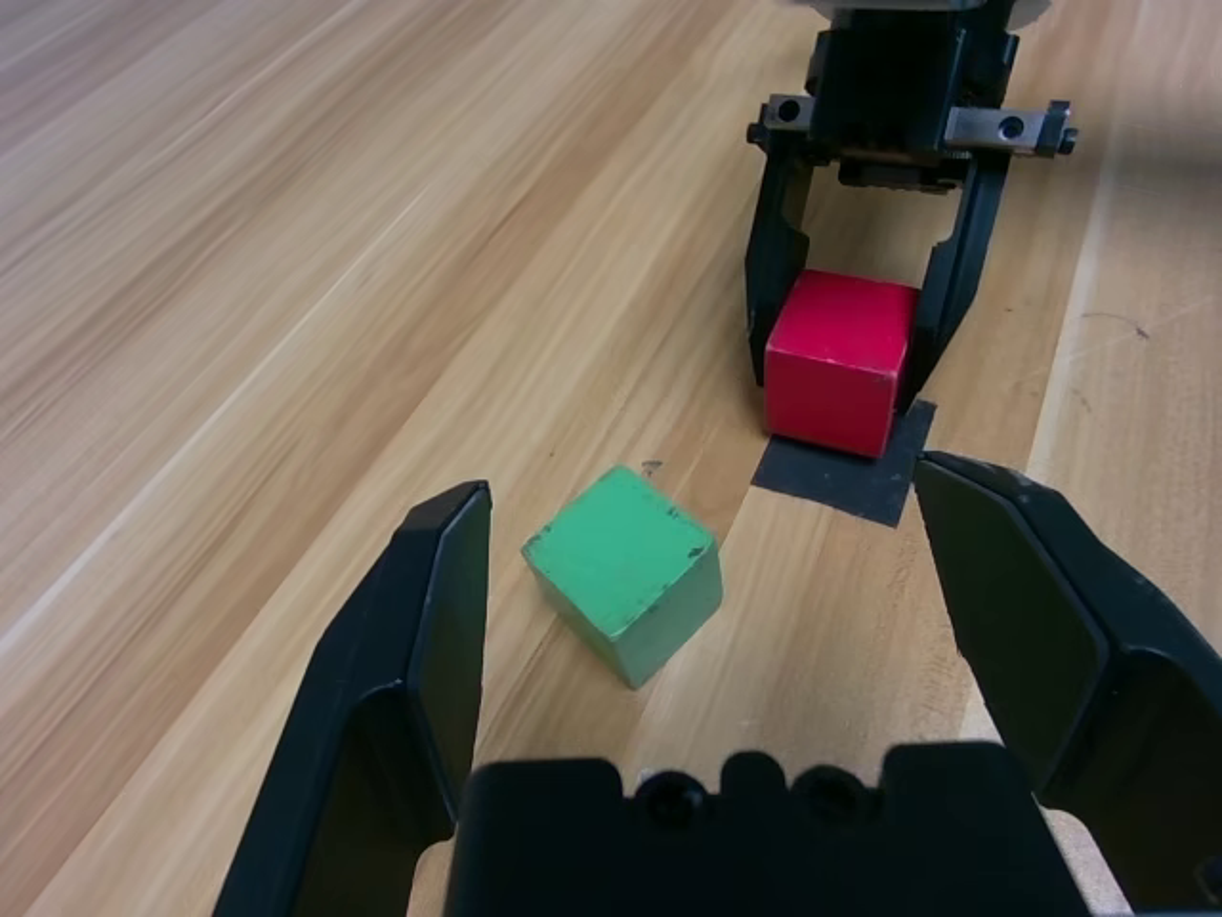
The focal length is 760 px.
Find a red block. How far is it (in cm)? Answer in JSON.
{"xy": [837, 344], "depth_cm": 22.6}
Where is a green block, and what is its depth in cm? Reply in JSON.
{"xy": [631, 572], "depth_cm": 20.3}
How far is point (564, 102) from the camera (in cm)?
40.2
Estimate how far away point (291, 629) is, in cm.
24.8
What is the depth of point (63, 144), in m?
0.45
